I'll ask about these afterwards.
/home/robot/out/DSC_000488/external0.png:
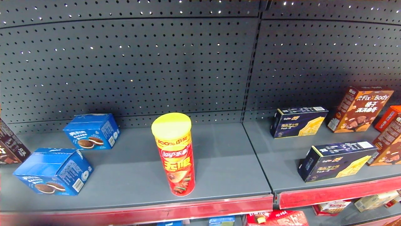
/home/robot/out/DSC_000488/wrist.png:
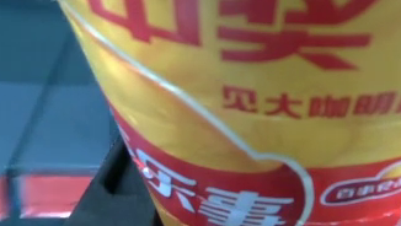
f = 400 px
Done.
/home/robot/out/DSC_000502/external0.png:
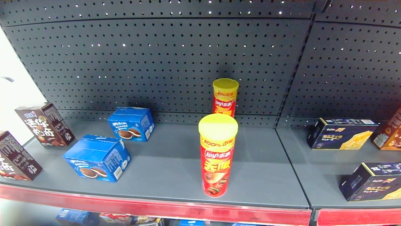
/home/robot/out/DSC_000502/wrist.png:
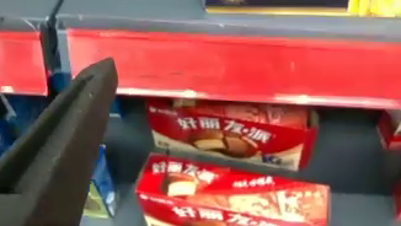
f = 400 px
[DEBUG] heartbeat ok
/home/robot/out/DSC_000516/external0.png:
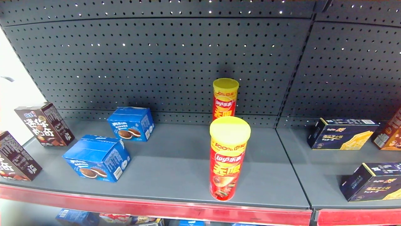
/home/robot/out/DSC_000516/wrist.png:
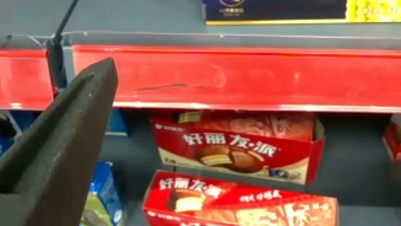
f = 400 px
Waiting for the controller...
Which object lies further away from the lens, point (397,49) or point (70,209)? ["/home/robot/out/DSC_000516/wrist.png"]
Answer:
point (397,49)
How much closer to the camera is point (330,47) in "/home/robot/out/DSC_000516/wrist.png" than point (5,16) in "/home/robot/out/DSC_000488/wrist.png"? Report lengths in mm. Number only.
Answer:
343
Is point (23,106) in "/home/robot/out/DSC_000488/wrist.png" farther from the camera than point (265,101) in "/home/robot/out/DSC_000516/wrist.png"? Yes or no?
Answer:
Yes
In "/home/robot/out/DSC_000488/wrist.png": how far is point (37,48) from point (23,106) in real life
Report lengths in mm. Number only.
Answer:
108
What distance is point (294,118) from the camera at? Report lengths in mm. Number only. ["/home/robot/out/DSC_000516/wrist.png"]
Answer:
583
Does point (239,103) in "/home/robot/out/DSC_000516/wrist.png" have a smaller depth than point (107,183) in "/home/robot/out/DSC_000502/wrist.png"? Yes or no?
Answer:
Yes
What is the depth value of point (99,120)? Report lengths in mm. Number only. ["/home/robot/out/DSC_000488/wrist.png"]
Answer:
455
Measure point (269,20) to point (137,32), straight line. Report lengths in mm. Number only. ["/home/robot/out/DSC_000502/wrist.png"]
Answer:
85
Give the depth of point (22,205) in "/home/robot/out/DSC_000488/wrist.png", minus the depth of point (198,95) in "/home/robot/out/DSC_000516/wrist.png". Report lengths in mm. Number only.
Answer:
147
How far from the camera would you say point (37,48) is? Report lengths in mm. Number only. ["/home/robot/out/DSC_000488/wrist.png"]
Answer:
544
